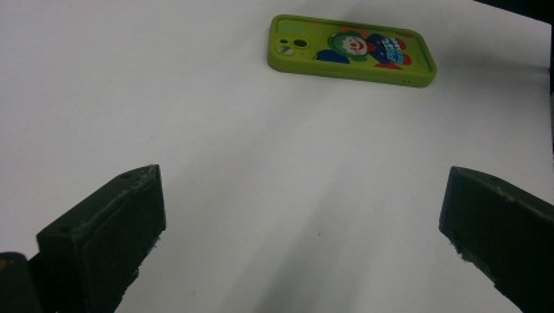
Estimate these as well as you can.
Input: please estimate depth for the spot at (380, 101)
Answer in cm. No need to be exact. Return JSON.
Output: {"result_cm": 24}
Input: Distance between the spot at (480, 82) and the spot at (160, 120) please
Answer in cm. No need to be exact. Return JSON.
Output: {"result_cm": 29}
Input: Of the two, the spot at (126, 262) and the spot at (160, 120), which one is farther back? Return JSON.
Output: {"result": "spot at (160, 120)"}
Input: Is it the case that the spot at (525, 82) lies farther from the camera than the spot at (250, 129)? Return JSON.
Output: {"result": true}
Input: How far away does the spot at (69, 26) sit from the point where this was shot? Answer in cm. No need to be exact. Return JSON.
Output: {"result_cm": 25}
